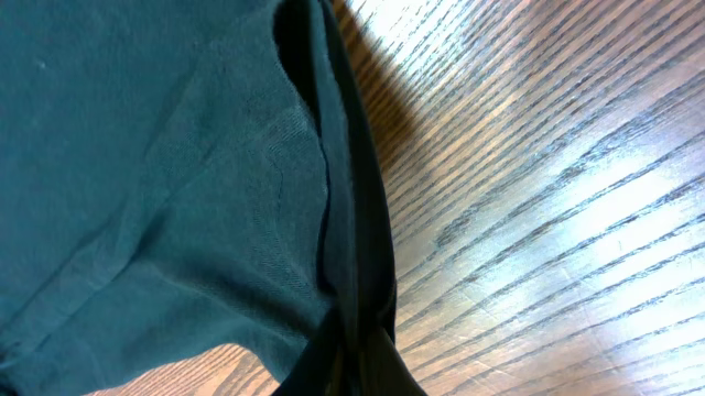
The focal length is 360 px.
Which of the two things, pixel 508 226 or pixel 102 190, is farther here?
pixel 102 190

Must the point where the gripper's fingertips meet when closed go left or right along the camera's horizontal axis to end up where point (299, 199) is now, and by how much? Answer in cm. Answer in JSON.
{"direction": "left", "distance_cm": 1.9}

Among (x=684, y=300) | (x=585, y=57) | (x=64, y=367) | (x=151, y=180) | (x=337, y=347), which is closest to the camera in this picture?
(x=337, y=347)

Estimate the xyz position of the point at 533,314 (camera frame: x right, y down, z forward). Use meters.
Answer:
(0.068, 0.044, 0.132)

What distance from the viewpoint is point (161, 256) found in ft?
0.581

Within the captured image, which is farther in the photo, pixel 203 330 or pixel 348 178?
pixel 203 330

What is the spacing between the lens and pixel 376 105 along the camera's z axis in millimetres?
113

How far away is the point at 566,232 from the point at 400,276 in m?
0.061

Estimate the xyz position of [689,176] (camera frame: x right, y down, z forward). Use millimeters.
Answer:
(92, -5, 96)

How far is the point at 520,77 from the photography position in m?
0.097

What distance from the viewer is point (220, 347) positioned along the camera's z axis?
8.14 inches

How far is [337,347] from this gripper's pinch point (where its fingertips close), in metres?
0.026

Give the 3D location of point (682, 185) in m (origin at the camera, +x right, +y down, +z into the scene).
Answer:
(0.092, -0.003, 0.098)

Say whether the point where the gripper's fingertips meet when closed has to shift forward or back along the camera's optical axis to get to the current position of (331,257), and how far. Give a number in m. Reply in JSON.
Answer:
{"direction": "forward", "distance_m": 0.043}

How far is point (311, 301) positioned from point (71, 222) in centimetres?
14.2

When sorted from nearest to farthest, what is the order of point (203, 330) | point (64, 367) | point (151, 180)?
point (151, 180) → point (203, 330) → point (64, 367)

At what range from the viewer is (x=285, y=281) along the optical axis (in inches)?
6.11

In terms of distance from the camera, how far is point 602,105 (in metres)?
0.094

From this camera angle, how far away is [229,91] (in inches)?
4.88

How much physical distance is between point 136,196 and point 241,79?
85 millimetres

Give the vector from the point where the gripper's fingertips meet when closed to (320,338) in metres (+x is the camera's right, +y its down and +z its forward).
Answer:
(-0.006, -0.006, -0.022)

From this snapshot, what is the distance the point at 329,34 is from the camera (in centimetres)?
10.5

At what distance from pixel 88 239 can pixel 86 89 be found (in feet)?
0.292

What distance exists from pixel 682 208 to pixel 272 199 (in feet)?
0.426

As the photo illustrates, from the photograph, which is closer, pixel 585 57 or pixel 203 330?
pixel 585 57

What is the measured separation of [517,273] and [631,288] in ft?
0.114

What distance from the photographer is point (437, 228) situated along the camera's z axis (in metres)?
0.127
